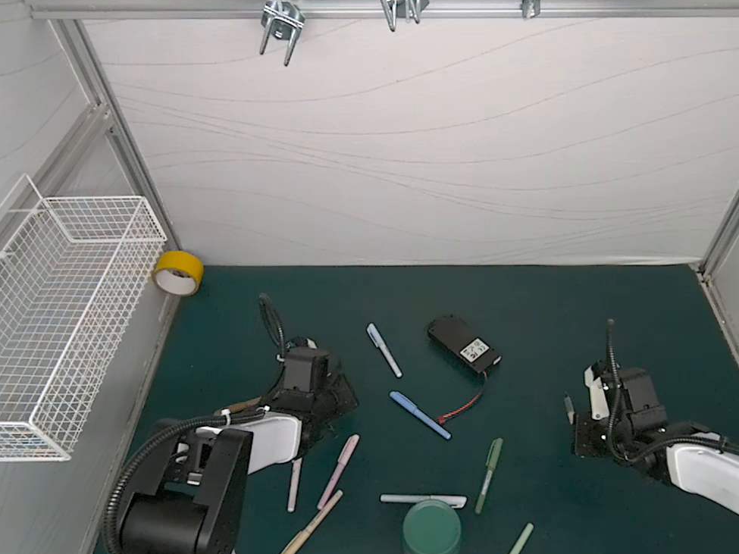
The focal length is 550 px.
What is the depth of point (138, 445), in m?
0.971
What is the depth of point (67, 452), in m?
0.598
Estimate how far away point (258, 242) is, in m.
1.215
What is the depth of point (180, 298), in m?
1.219
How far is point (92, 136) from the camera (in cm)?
88.5
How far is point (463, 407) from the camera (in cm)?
101.1
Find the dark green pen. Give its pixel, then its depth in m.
(492, 457), 0.942 m
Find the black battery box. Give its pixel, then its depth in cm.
(471, 350), 107.4 cm
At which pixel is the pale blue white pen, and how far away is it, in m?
(458, 502), 0.895 m
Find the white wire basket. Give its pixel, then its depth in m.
(13, 357), 0.696 m
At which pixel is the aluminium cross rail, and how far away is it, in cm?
(37, 1), 78.2 cm
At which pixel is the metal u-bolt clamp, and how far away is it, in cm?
(281, 18), 80.7 cm
